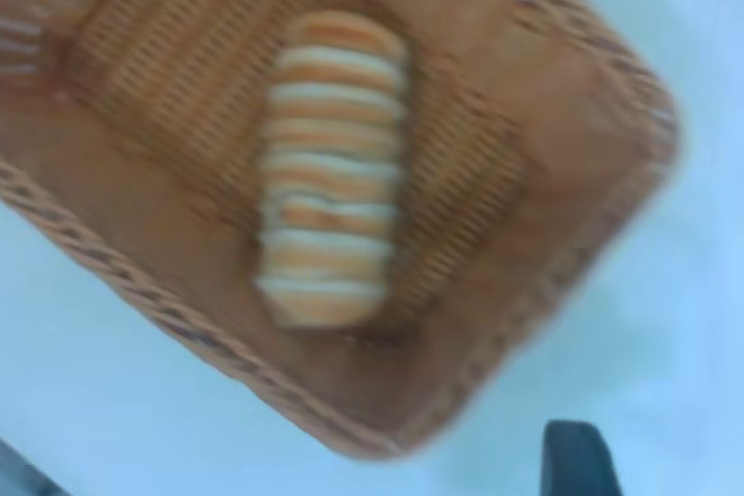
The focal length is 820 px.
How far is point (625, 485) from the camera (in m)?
0.428
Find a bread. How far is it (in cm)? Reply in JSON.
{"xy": [334, 175], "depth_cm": 36.2}
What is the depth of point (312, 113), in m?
0.362
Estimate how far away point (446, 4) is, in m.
0.371
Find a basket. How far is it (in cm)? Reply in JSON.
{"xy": [129, 53], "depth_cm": 40.1}
